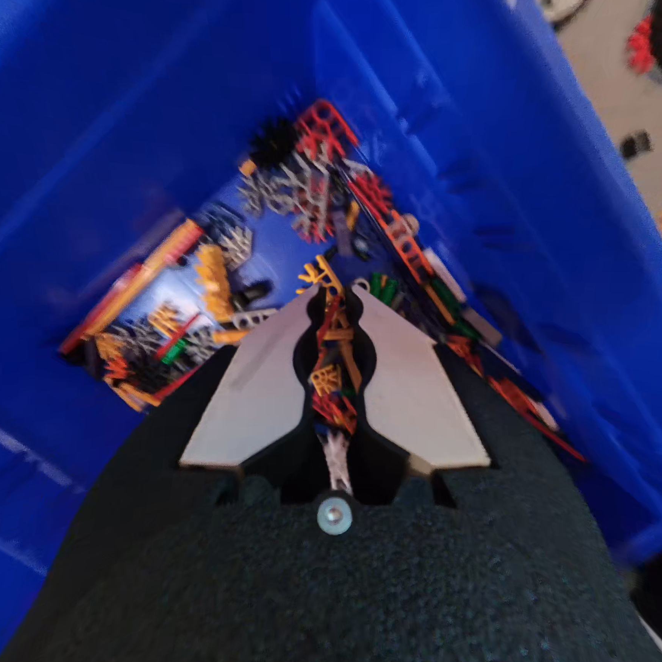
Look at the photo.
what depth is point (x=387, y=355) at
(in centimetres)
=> 9.1 centimetres
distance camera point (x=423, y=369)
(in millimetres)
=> 86 millimetres
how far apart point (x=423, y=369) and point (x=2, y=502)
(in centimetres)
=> 15.9 centimetres
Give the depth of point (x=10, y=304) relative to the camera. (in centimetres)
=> 11.1 centimetres
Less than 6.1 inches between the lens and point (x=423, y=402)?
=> yes
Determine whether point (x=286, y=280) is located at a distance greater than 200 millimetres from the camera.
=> no
